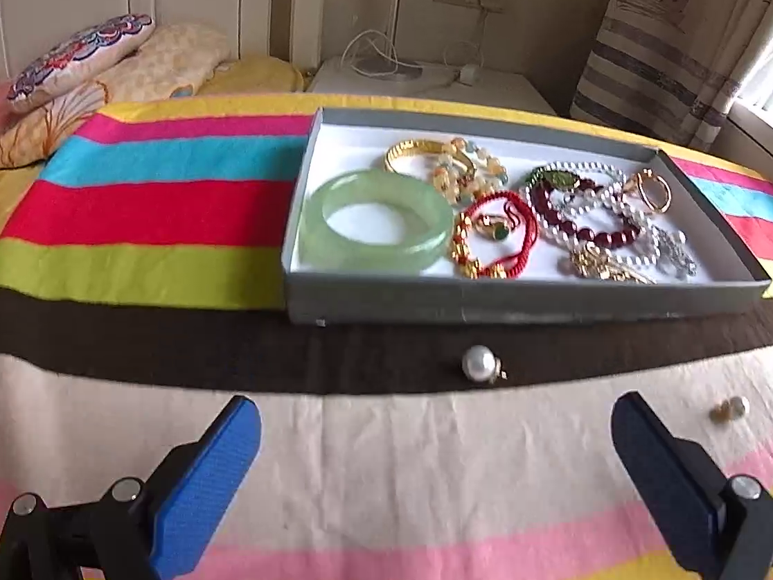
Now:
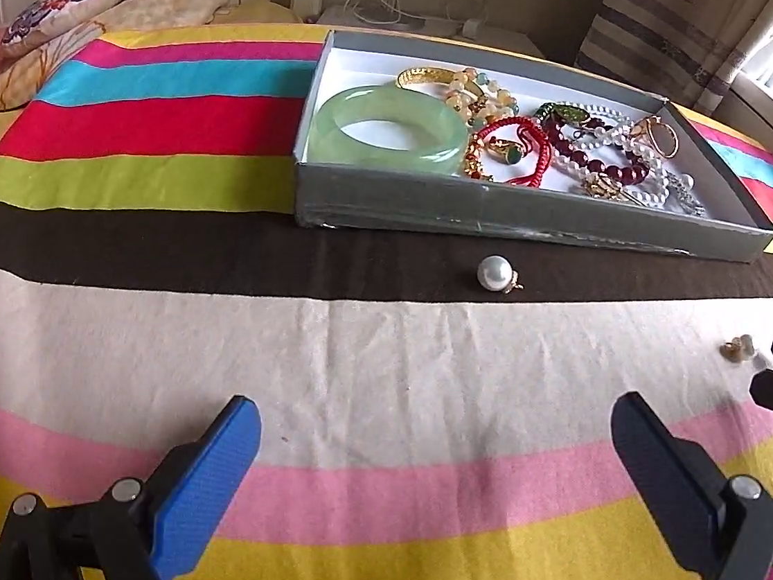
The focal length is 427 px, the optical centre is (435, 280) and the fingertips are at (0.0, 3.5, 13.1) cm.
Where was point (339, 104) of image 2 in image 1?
[326, 194]
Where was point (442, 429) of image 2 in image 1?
[428, 515]
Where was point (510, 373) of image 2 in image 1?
[493, 460]
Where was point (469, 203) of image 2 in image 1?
[452, 299]
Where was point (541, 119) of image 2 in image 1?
[530, 187]
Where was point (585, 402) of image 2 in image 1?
[566, 483]
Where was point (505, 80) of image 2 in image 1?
[495, 146]
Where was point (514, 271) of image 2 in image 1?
[497, 360]
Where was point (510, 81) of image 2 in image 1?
[500, 146]
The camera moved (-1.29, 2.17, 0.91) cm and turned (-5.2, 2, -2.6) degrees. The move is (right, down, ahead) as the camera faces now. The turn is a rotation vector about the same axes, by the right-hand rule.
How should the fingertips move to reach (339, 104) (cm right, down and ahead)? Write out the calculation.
In image 1: (326, 194)
Lens distortion: too large to triangulate
Depth by eye ≈ 20.0 cm
Right of the camera ≈ -4.9 cm
Down from the camera ≈ -8.9 cm
Offset = (right, down, depth) - fingertips = (-4.9, -8.9, 20.0) - (0.0, 3.5, 13.1) = (-4.9, -12.4, 6.9) cm
Would closing now pinch that exact spot? no
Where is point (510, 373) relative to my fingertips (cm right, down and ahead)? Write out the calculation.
In image 1: (493, 460)
Lens distortion: too large to triangulate
Depth by eye ≈ 14.6 cm
Right of the camera = (x - centre x) × depth / focal length = (510 - 435) × 14.6 / 427 = 2.6 cm
Down from the camera = (y - centre y) × depth / focal length = (373 - 280) × 14.6 / 427 = 3.2 cm
Offset = (right, down, depth) - fingertips = (2.6, 3.2, 14.6) - (0.0, 3.5, 13.1) = (2.6, -0.3, 1.5) cm
Would closing now pinch that exact spot? no
